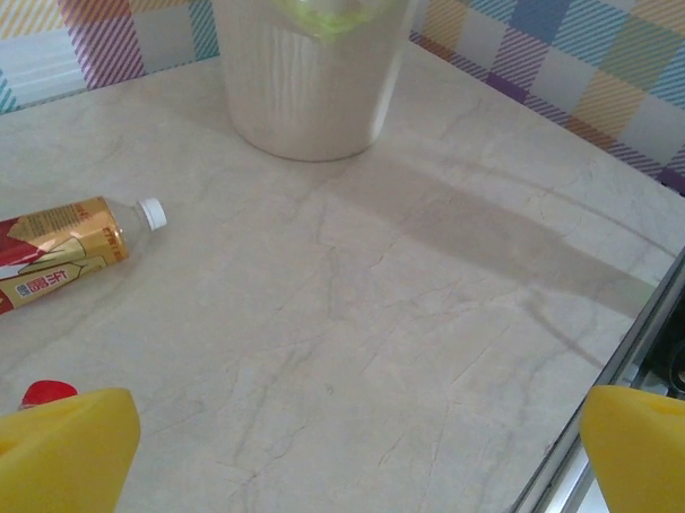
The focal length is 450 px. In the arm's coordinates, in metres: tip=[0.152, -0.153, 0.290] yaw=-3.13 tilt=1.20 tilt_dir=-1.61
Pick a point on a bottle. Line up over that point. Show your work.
Bottle: pixel (51, 248)
Spot straight below the gripper: below the image
Gap right in the image ≈ -0.227 m
Gap up in the image ≈ 0.211 m
Image right, in the arm's axes = (cos(yaw), sin(yaw)) = (cos(-3.13), sin(-3.13)) = (-1.000, -0.012)
Image up, in the arm's axes = (-sin(yaw), cos(yaw)) = (0.012, -1.000)
Move = gap right * image right + gap up * image up = -0.227 * (-1.000, -0.012) + 0.211 * (0.012, -1.000) = (0.230, -0.208) m
Goal = tip + move = (0.152, -0.153) + (0.230, -0.208) = (0.382, -0.361) m
Distance to move = sqrt(0.230^2 + (-0.208)^2) = 0.310 m
Lined up before moving (within 0.02 m)? 0.310 >= 0.02, so no
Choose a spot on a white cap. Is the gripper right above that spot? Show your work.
White cap: pixel (154, 212)
Spot straight below the gripper: below the image
Gap right in the image ≈ -0.164 m
Gap up in the image ≈ 0.277 m
Image right, in the arm's axes = (cos(yaw), sin(yaw)) = (cos(-3.13), sin(-3.13)) = (-1.000, -0.012)
Image up, in the arm's axes = (-sin(yaw), cos(yaw)) = (0.012, -1.000)
Move = gap right * image right + gap up * image up = -0.164 * (-1.000, -0.012) + 0.277 * (0.012, -1.000) = (0.167, -0.275) m
Goal = tip + move = (0.152, -0.153) + (0.167, -0.275) = (0.319, -0.428) m
Distance to move = sqrt(0.167^2 + (-0.275)^2) = 0.322 m
Lined up (within 0.02 m)? 0.322 >= 0.02, so no
